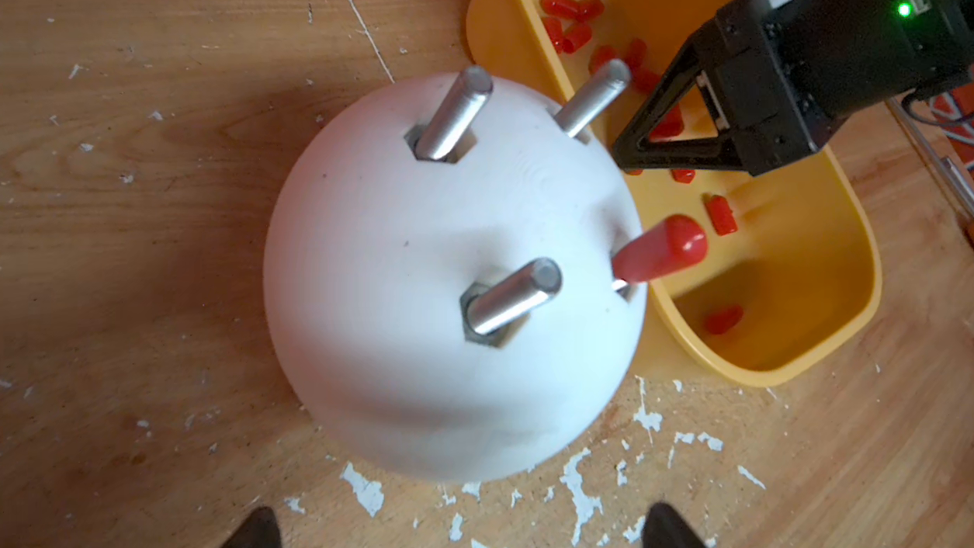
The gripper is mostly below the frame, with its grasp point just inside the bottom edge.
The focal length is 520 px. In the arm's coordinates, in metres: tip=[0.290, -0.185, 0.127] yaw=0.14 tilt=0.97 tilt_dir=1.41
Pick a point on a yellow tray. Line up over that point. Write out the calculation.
Yellow tray: at (794, 268)
Spot straight below the gripper: (337, 514)
Offset right in the image ≈ 0.241 m
Offset up in the image ≈ 0.114 m
Image right, in the arm's axes = (cos(yaw), sin(yaw)) = (cos(0.14), sin(0.14)) = (0.990, 0.140)
Image up, in the arm's axes = (-sin(yaw), cos(yaw)) = (-0.140, 0.990)
Move = offset right * image right + offset up * image up = 0.241 * (0.990, 0.140) + 0.114 * (-0.140, 0.990) = (0.223, 0.147) m
New position = tip + move = (0.290, -0.185) + (0.223, 0.147) = (0.513, -0.038) m
Length of the move = sqrt(0.223^2 + 0.147^2) = 0.267 m
Lined up to begin with (within 0.02 m)? 0.267 >= 0.02, so no
